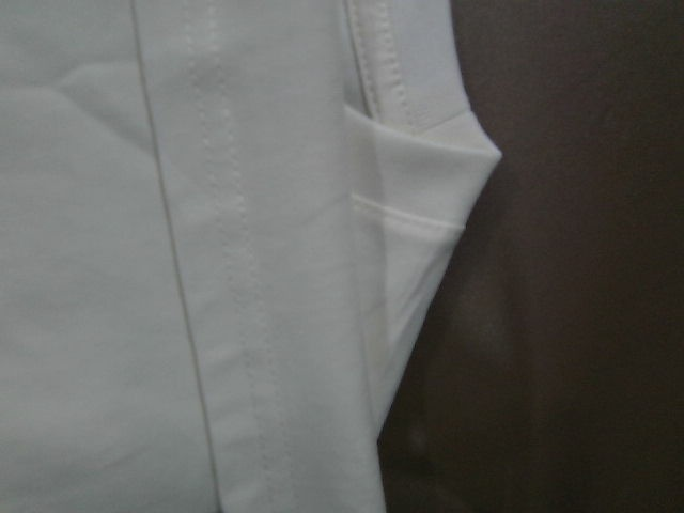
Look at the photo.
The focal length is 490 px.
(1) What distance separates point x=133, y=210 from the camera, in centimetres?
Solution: 13.1 centimetres
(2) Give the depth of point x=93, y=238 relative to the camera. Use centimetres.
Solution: 13.1 centimetres
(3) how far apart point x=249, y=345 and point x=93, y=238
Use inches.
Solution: 2.0 inches
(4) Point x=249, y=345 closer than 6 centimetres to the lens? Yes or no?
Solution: no
